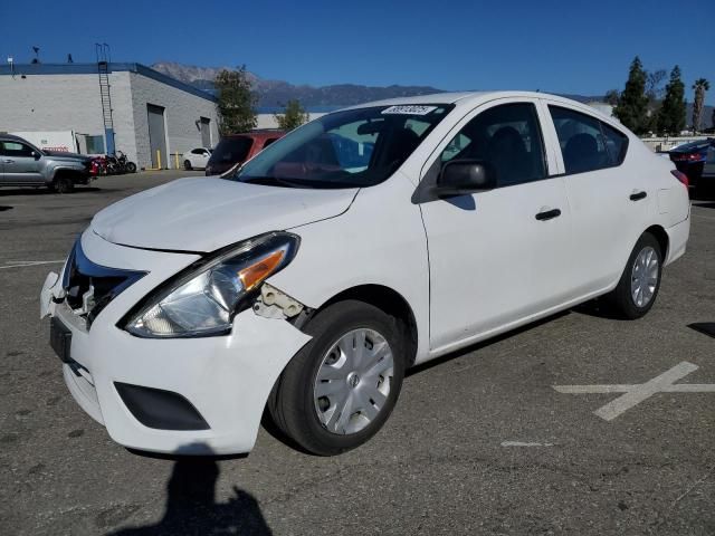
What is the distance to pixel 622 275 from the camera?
417cm

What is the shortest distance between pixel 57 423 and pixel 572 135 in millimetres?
3506

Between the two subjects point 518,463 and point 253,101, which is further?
point 253,101

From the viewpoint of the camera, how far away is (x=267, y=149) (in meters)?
3.98

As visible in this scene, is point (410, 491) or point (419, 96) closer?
point (410, 491)

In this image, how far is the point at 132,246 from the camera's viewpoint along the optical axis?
8.04ft

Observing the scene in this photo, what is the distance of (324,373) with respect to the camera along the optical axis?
2488 millimetres

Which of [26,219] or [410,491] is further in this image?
[26,219]

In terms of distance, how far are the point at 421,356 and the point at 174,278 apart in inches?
51.8

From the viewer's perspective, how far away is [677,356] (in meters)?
3.84

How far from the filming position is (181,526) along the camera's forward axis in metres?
2.21

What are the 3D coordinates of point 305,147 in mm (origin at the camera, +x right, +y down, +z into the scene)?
(-328, -758, 3670)

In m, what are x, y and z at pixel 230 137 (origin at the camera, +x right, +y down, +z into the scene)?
(-2.36, -2.42, 10.82)

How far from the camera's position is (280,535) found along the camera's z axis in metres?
2.15

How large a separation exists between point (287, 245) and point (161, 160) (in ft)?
135

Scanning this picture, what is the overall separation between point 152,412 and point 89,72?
38.1m

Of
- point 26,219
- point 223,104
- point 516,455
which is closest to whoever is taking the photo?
point 516,455

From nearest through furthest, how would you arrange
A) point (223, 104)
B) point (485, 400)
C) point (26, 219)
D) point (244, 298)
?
point (244, 298) < point (485, 400) < point (26, 219) < point (223, 104)

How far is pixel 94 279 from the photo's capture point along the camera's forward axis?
2.44 metres

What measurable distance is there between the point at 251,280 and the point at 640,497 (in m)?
1.79

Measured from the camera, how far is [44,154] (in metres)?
17.3

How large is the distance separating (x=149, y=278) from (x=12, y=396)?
5.47 ft

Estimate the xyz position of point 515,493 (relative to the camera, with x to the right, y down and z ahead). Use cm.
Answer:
(65, 93, 239)
